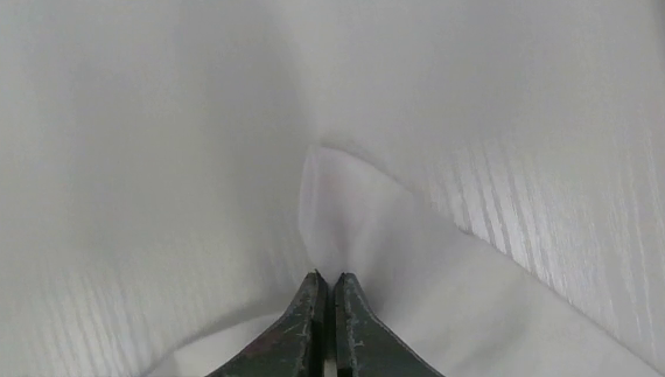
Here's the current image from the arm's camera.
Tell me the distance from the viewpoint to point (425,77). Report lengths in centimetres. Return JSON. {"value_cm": 14.9}
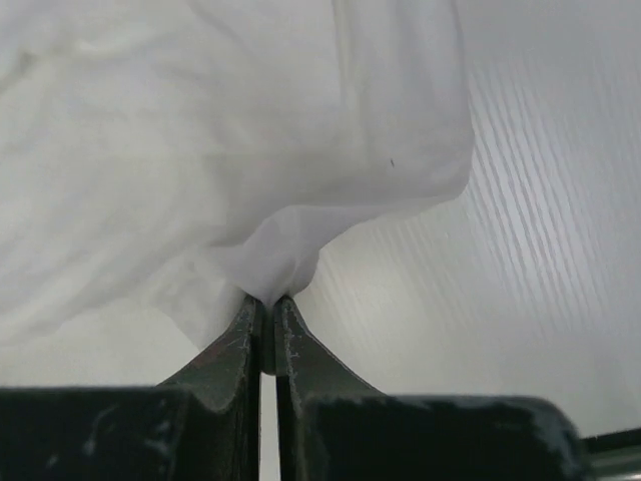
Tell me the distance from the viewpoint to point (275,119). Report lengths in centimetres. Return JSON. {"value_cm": 23.4}
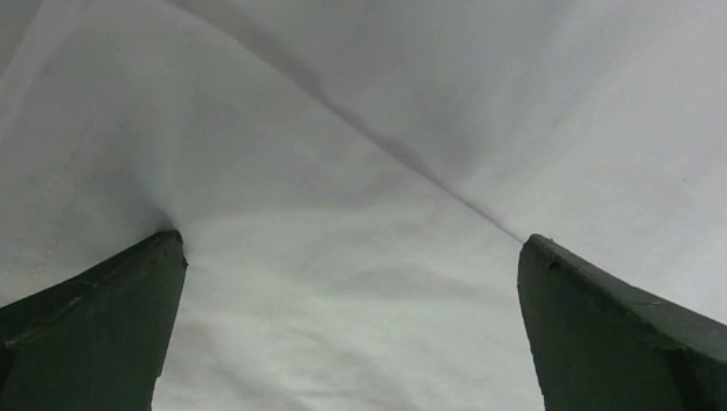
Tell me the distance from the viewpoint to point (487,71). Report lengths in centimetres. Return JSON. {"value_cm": 14.6}
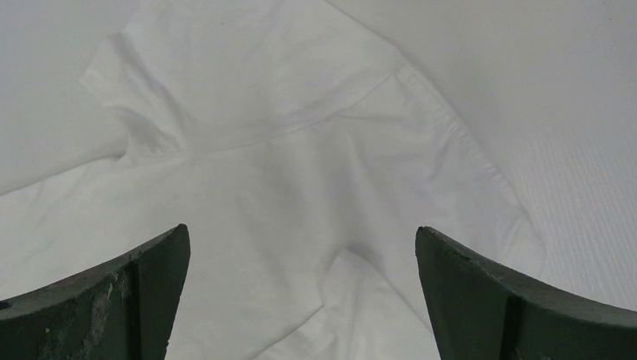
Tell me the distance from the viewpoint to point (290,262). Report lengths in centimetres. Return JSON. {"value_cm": 26.6}
